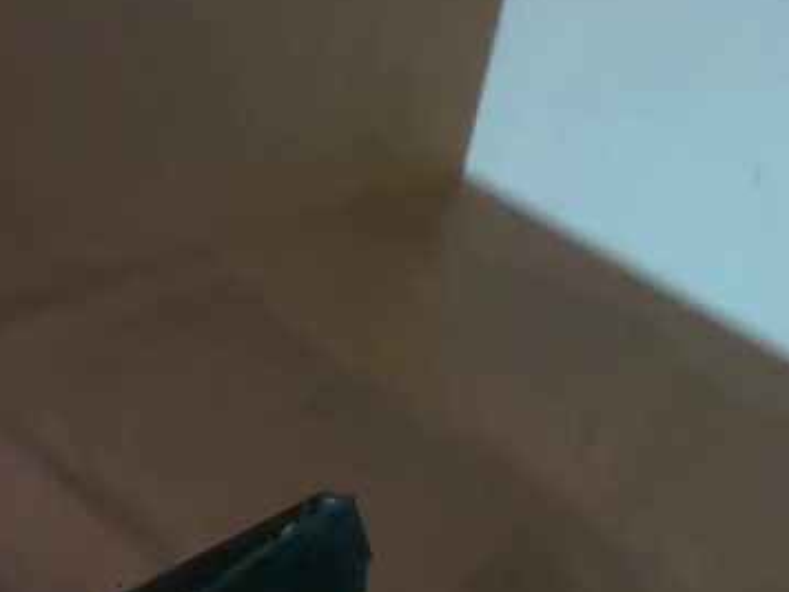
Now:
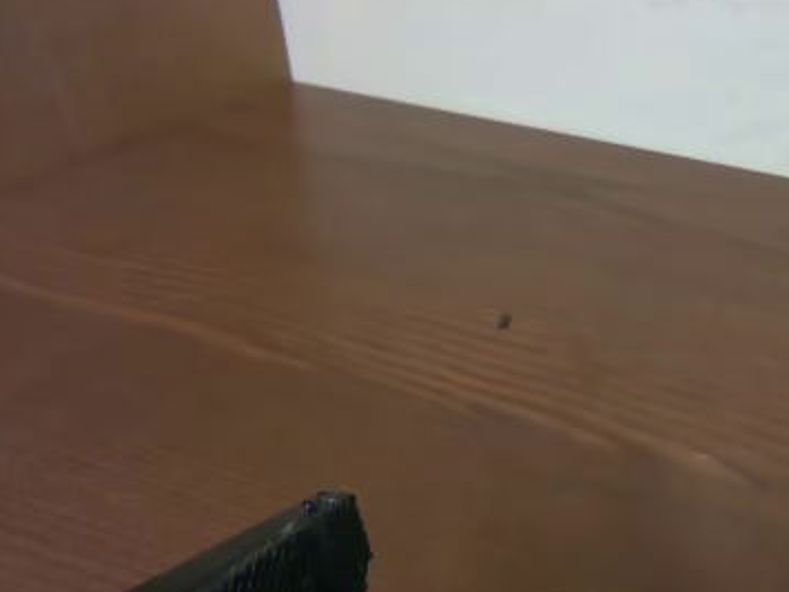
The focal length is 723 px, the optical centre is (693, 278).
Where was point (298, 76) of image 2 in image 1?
[465, 172]
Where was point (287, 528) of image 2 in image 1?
on the gripper
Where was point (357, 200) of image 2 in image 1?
[499, 303]
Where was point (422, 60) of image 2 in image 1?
[562, 194]
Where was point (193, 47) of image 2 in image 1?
[410, 147]
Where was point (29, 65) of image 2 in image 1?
[317, 153]
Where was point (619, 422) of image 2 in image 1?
[647, 532]
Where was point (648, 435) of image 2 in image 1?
[663, 547]
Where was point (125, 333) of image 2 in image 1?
[351, 375]
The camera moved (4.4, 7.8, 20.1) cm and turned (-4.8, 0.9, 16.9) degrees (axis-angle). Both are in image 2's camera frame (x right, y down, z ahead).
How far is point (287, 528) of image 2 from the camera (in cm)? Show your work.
Match in image 1: it moves with the camera, so can't triangulate
Depth by eye ≈ 8.3 cm
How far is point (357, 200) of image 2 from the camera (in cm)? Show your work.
Match in image 1: (499, 303)
Lens distortion: small
With the camera's turn undone = (499, 303) rotated by (4.8, -0.9, -16.9) degrees = (494, 300)
Disparity in x = 494 − 357 = 137 px
Pixels from centre = 494 − 693 = -199 px
Depth = (focal length × move right − pixels from centre × move ahead) / disparity = (723 × 4.4 − (-199) × 20.1) / 137 = (3181.2 − (-3999.9)) / 137 = 7181.1 / 137 = 52.4 cm
